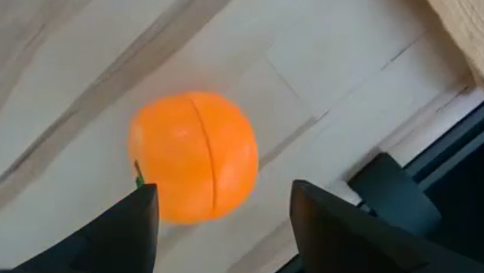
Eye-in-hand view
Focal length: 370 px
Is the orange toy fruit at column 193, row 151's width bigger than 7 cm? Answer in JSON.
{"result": false}
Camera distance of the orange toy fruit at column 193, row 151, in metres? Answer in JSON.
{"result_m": 0.13}
